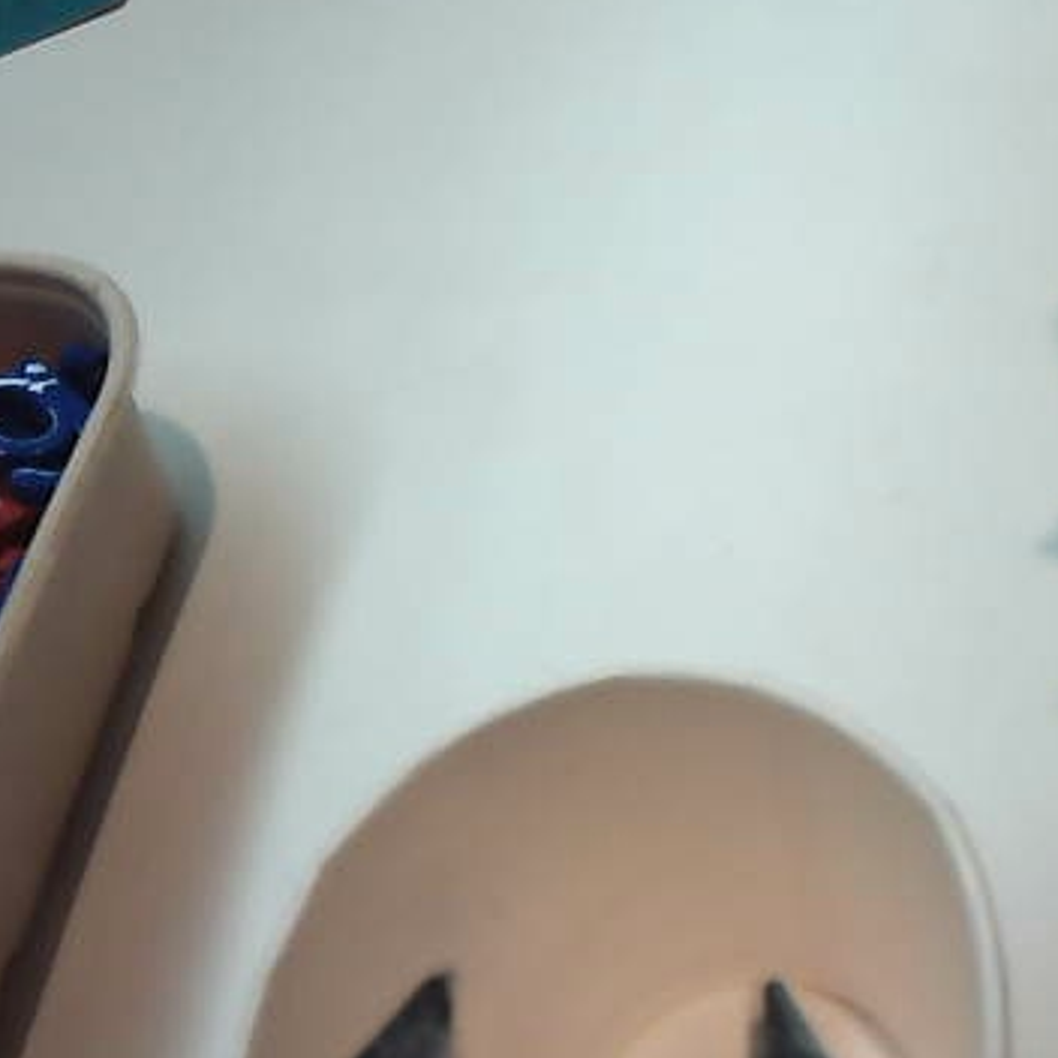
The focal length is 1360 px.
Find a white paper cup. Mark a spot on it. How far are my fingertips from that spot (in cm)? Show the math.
Where the fingertips would meet: pixel (601, 1037), depth ≈ 9.5 cm
White paper cup: pixel (632, 849), depth ≈ 16.5 cm
Ahead = object depth - fingertip depth = 16.5 - 9.5 = 7.0 cm
Right of the fingertips ≈ -0.3 cm
Down from the fingertips ≈ 0.6 cm
Distance = √(ahead² + right² + down²) = √(7.0² + (-0.3)² + 0.6²) = 7.0 cm
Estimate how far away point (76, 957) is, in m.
0.233
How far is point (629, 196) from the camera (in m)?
0.320
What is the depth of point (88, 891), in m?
0.241
